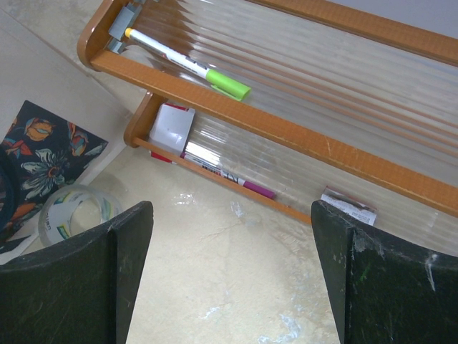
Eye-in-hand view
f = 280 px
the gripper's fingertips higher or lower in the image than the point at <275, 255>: higher
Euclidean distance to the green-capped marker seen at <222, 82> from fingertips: 13.9 cm
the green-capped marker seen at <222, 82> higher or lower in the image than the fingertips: higher
